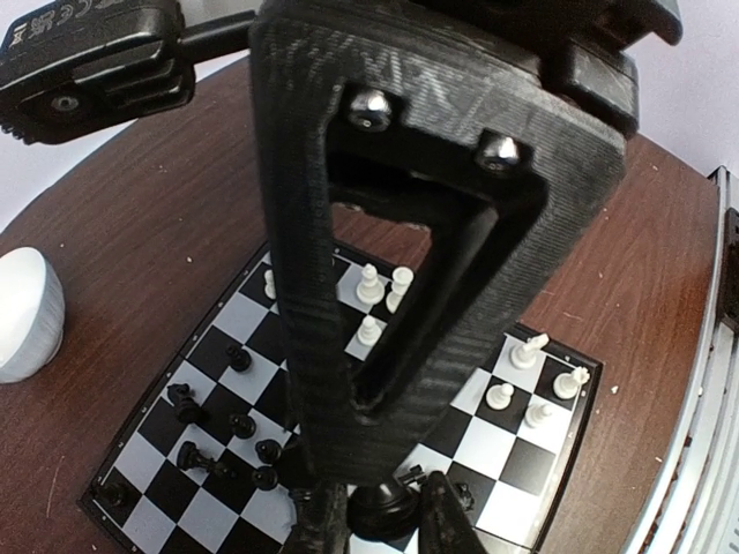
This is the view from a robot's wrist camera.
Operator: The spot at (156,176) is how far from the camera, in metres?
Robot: 0.37 m
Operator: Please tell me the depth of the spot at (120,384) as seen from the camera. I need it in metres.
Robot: 0.25 m
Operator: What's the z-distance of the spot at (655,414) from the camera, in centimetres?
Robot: 24 cm
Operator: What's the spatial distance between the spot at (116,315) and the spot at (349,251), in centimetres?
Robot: 21 cm
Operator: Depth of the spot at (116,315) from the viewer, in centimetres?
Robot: 28 cm
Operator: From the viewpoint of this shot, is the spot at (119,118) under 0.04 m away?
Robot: No
